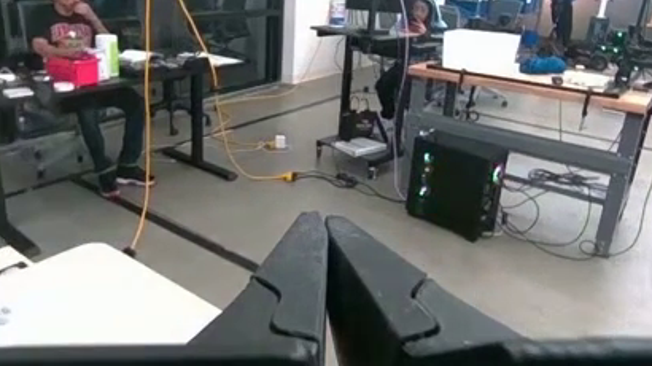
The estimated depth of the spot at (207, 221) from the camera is 2.814 m.
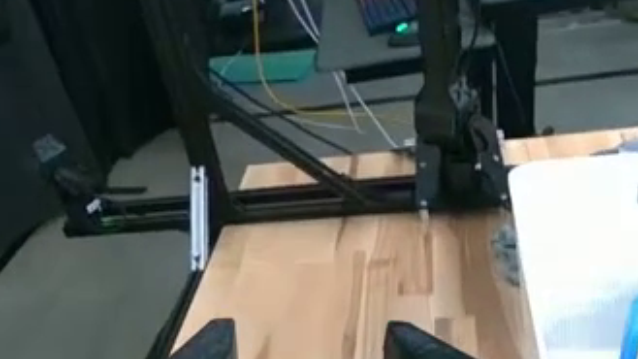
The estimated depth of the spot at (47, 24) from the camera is 2.798 m.
